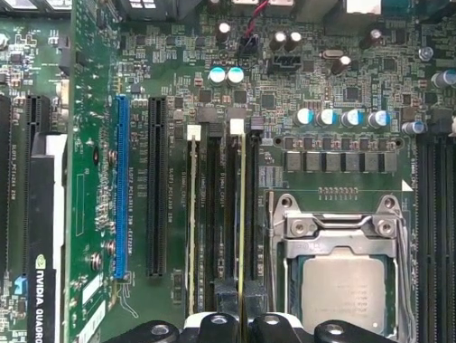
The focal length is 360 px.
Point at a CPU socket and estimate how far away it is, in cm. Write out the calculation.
Position in the image: (344, 290)
Opposite edges: (271, 268), (409, 270)
Apparent size = √((409 − 271)² + (270 − 268)²) = 138 px
Real size ≈ 7.4 cm
Distance = focal length × real size / apparent size = 360 × 7.4 / 138 = 19.3 cm
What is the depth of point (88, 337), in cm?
13.3
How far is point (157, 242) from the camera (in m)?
0.180
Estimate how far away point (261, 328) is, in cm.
11.0
